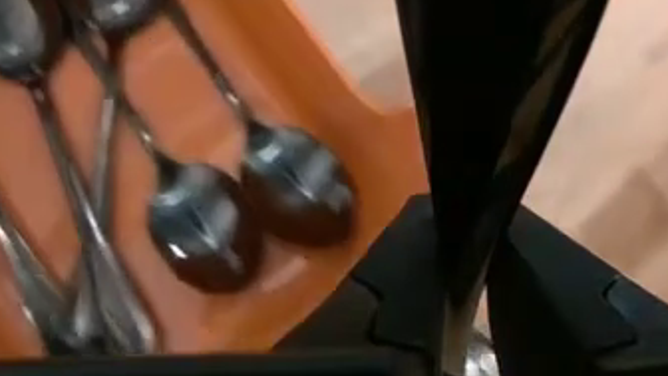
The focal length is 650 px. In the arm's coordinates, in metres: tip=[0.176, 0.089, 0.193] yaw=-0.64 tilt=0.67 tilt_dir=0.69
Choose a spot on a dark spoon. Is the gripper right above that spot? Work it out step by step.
Dark spoon: at (498, 48)
Where the gripper would land: (465, 226)
Error right in the picture: about -0.009 m, ignoring height (the point only appears right of the landing spot because of the viewpoint)
Error up in the picture: about 0.012 m
Picture right, in the arm's axes = (cos(yaw), sin(yaw)) = (cos(-0.64), sin(-0.64)) = (0.802, -0.597)
Picture up, in the arm's axes = (-sin(yaw), cos(yaw)) = (0.597, 0.802)
Move = error right * picture right + error up * picture up = -0.009 * (0.802, -0.597) + 0.012 * (0.597, 0.802) = (0.000, 0.015) m
Goal = tip + move = (0.176, 0.089) + (0.000, 0.015) = (0.176, 0.104) m
Distance to move = sqrt(0.000^2 + 0.015^2) = 0.015 m
Lined up (within 0.02 m)? 0.015 < 0.02, so yes
